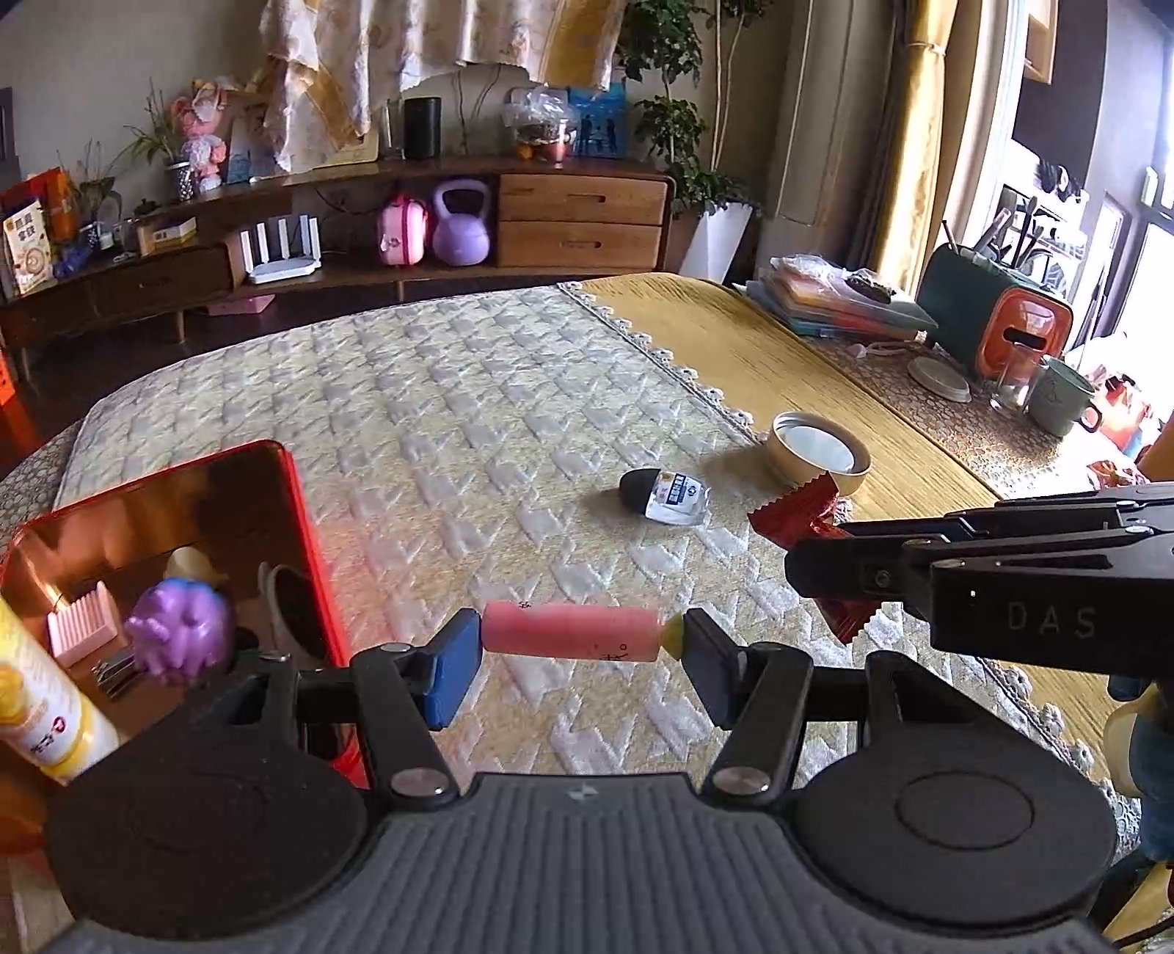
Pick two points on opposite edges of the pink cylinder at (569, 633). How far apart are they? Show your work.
Real size ≈ 1.5 cm
Edges: (568, 657), (572, 604)
Apparent size = √((572 − 568)² + (657 − 604)²) = 53 px
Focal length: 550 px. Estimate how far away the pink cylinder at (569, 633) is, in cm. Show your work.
Distance = focal length × real size ÷ apparent size = 550 × 1.5 ÷ 53 = 15.6 cm
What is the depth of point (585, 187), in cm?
141.7
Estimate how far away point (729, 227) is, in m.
1.586
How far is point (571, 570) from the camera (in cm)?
28.3
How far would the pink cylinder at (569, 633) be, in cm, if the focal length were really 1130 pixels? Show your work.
Distance = focal length × real size ÷ apparent size = 1130 × 1.5 ÷ 53 = 32.0 cm
